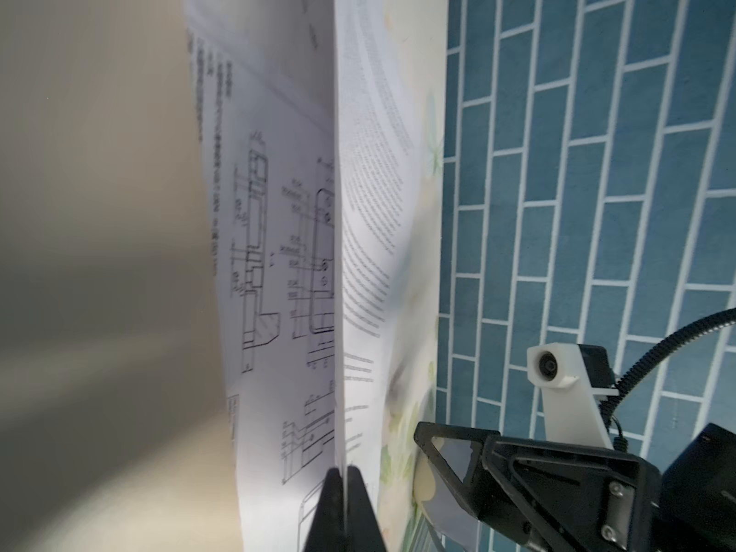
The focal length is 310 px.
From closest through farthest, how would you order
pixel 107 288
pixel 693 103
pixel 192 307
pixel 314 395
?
pixel 107 288 < pixel 192 307 < pixel 314 395 < pixel 693 103

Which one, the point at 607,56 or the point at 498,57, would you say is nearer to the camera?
the point at 607,56

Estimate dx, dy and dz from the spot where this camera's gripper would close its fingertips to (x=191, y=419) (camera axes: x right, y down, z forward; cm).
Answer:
(-5.0, -1.3, 0.6)

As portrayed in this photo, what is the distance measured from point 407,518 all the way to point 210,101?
42.7cm

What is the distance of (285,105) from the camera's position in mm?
130

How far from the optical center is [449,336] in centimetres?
51.7

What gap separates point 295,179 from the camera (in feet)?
0.456

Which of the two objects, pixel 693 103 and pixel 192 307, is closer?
pixel 192 307

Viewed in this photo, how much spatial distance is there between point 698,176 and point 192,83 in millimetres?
493

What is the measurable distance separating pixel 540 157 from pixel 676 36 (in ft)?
0.471

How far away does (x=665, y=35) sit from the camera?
37.0 cm

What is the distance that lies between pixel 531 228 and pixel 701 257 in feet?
0.548

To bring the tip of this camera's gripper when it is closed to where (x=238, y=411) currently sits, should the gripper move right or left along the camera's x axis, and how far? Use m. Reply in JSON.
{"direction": "left", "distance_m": 0.042}

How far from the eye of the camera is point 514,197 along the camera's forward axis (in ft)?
1.467

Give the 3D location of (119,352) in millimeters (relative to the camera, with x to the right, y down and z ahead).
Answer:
(-67, 19, 76)

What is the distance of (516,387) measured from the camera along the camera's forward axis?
48.6 cm

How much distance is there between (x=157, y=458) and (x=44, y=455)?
29 millimetres

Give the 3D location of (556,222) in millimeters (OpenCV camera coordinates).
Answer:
(244, -63, 431)

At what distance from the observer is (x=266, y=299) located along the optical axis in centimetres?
12.6

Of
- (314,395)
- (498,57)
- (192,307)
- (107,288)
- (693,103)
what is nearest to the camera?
(107,288)

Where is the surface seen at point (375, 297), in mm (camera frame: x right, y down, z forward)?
(4, 16, 221)

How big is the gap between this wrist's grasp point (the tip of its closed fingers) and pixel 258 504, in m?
0.065

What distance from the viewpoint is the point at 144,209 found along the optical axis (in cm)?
8.1

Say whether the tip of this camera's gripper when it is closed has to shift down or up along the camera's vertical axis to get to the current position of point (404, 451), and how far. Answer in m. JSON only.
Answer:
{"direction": "down", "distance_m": 0.122}

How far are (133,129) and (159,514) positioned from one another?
105 millimetres

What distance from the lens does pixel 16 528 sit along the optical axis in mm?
57

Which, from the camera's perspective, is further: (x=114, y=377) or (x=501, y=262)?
(x=501, y=262)
